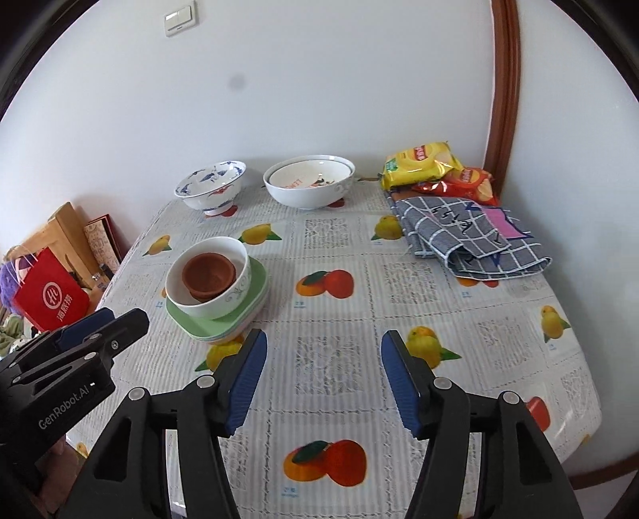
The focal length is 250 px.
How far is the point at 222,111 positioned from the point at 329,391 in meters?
0.633

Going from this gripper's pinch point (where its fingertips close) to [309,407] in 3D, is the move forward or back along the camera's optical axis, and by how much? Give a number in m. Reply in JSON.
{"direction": "forward", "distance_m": 0.106}

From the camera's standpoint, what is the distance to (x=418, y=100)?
1.553ft

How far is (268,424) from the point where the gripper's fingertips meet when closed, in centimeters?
16.9

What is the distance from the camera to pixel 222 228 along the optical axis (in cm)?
47.7

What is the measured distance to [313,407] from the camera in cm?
23.6

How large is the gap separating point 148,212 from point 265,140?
0.463 metres

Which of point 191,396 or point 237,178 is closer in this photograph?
point 191,396

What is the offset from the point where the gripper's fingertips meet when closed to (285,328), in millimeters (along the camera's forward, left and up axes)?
(180, 51, -35)

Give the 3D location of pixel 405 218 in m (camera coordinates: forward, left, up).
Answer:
(0.409, -0.141, 0.095)

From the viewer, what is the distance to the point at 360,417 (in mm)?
225

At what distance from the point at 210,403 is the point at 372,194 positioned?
0.538 meters

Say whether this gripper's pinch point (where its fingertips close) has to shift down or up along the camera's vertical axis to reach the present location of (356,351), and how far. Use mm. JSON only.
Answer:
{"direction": "down", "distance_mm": 57}

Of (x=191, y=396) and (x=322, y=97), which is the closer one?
(x=191, y=396)

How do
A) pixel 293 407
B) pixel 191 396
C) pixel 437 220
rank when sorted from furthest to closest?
1. pixel 437 220
2. pixel 293 407
3. pixel 191 396

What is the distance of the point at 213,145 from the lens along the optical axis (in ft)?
1.761

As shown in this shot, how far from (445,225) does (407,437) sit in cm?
33.5

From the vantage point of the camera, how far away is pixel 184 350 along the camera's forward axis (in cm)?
28.8

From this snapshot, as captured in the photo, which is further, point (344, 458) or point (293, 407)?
point (293, 407)

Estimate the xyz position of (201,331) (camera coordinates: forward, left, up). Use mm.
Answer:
(270, 151, -73)

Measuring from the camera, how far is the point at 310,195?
1.444ft

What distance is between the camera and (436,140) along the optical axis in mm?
546

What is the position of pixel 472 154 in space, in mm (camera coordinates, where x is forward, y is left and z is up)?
(563, -429, 343)

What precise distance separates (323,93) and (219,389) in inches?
24.06

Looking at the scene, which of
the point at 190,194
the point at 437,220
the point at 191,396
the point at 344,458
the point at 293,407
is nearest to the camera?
the point at 191,396

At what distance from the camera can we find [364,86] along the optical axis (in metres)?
0.456

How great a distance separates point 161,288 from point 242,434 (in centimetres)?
29.7
